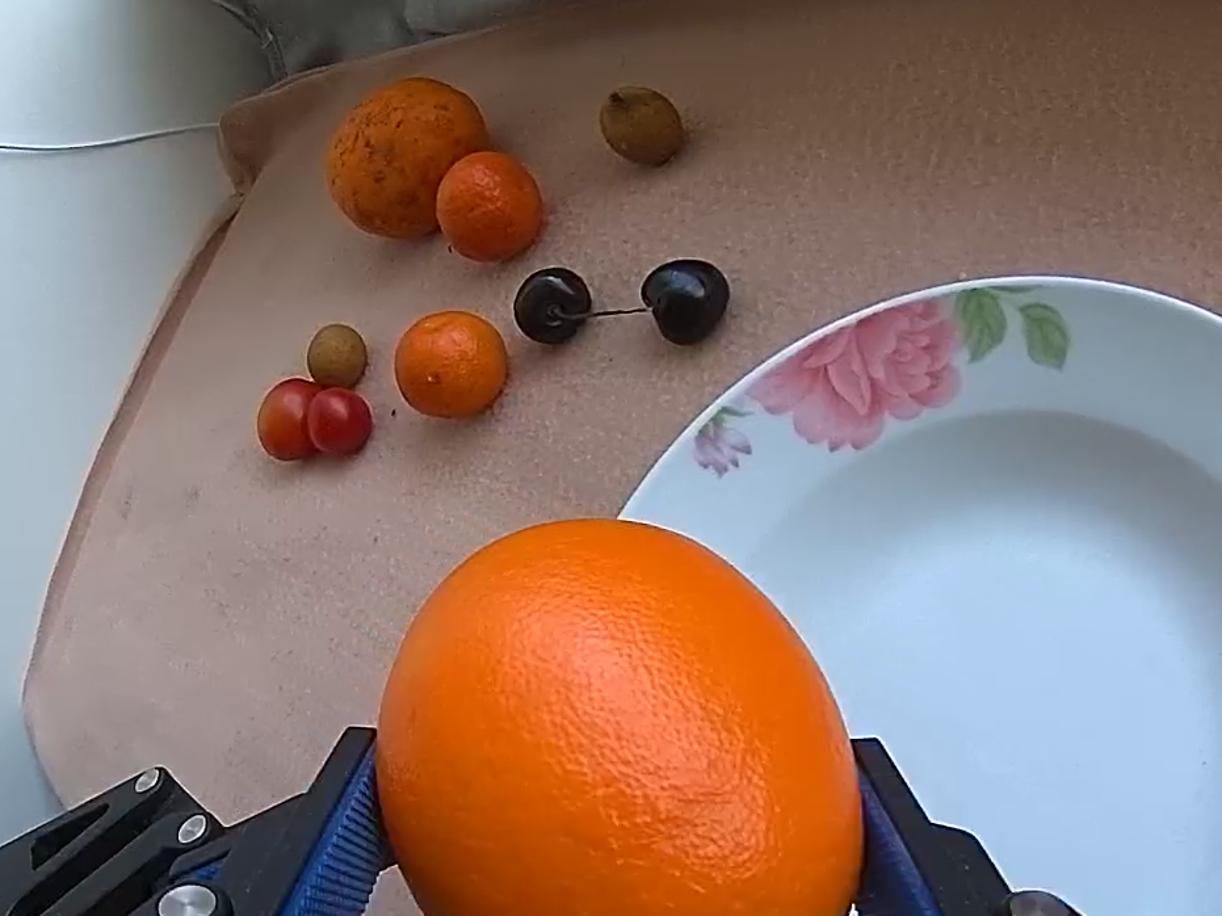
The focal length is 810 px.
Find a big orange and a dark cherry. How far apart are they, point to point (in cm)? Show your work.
Big orange: at (614, 756), depth ≈ 8.3 cm
Dark cherry: at (688, 294), depth ≈ 21.4 cm
Difference across the image ≈ 9.3 cm
Depth difference = 21.4 - 8.3 = 13.1 cm
Straight-line distance = √(difference across the image² + depth difference²) = √(9.3² + 13.1²) = 16.1 cm
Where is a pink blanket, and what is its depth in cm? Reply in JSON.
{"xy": [1024, 70], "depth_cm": 19.1}
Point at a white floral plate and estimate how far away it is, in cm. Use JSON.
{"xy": [1082, 549], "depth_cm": 14.5}
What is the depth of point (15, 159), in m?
0.34
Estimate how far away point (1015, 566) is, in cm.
15.3
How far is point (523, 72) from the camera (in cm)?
33.1
